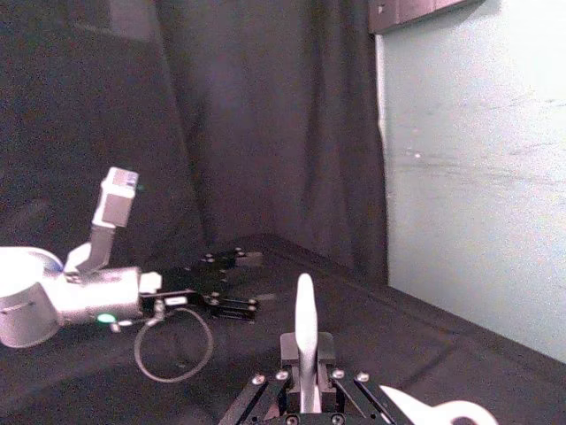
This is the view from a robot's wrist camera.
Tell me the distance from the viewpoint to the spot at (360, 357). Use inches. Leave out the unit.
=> 17.4
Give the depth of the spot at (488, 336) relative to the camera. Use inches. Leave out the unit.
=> 17.4
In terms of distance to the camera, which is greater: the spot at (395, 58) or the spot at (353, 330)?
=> spot at (395, 58)
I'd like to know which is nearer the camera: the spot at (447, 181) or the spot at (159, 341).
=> spot at (159, 341)
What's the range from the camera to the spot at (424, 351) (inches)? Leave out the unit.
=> 17.2
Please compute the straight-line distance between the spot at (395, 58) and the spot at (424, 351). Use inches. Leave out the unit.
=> 27.0
